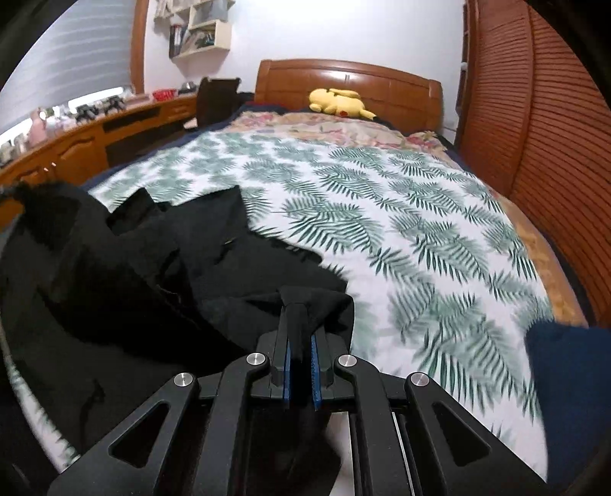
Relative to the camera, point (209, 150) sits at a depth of 77.7 cm.
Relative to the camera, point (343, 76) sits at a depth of 138.8 cm.
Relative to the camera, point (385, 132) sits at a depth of 123.0 cm.
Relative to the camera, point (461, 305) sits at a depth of 26.2 cm.
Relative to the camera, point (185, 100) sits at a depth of 142.2 cm.
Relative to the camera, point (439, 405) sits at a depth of 5.2 cm.
